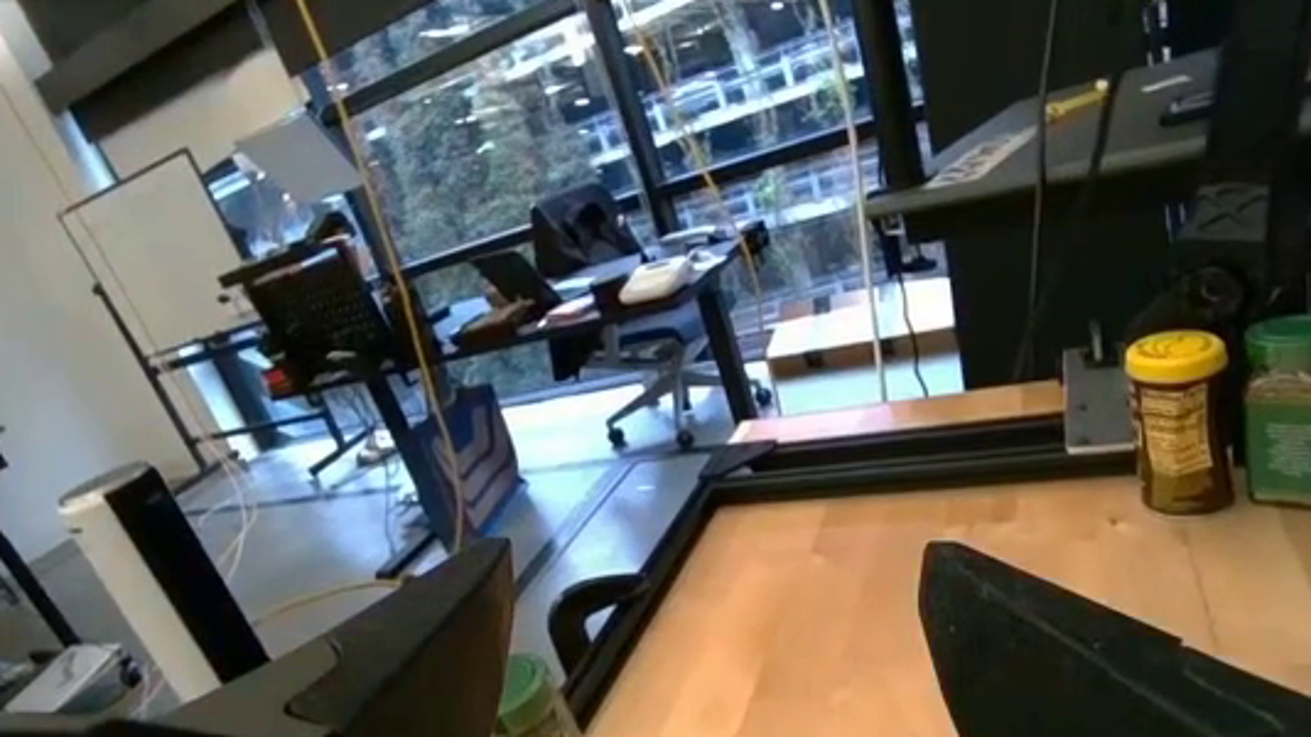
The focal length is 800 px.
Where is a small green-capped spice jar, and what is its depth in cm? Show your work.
Location: (1299, 364)
Edges: (1298, 315), (1298, 504)
Apparent span = 504 - 315 = 189 px
True span ≈ 11.1 cm
Depth = focal length * true span / apparent span = 800 * 11.1 / 189 = 47.0 cm
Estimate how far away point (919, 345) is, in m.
2.821
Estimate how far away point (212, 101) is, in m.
3.990
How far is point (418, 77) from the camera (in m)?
3.508
